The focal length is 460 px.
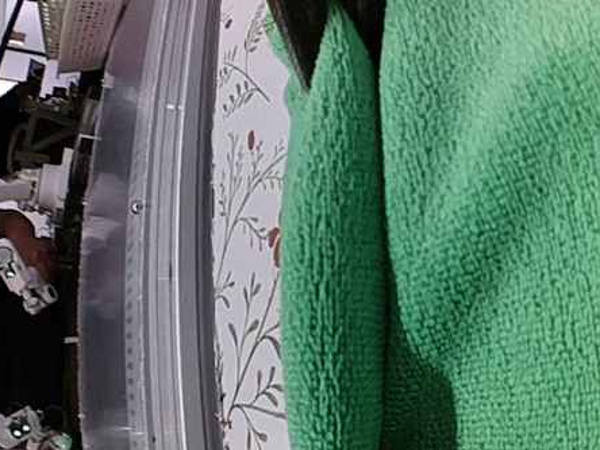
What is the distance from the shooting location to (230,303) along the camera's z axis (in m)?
0.175

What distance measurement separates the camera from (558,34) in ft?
0.177

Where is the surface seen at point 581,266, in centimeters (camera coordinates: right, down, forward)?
(3.6, 0.5, 5.1)

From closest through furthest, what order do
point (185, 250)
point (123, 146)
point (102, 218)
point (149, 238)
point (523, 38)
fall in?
point (523, 38)
point (185, 250)
point (149, 238)
point (123, 146)
point (102, 218)

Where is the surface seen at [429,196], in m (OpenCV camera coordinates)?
(0.021, -0.005, 0.072)

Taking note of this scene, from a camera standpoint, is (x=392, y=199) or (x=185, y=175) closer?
(x=392, y=199)

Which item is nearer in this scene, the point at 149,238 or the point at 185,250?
the point at 185,250

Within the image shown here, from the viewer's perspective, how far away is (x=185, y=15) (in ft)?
1.025

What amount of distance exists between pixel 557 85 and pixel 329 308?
0.047 metres

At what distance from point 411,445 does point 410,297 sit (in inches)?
1.03

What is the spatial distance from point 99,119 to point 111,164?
0.274m

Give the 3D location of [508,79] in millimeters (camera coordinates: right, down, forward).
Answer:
(30, -22, 60)

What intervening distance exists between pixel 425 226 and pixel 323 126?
25 millimetres

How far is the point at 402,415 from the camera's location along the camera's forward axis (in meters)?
0.073

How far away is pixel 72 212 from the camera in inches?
36.96

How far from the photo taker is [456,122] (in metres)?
0.069

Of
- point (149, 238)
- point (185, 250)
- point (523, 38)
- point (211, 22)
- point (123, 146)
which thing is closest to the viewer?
point (523, 38)

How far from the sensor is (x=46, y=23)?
74.4 cm

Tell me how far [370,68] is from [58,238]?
102.1 centimetres

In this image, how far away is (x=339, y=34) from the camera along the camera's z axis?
8.3 cm

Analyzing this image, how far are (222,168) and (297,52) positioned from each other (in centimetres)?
11.6

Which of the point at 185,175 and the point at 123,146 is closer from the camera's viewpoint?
the point at 185,175

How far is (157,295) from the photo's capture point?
0.861 feet
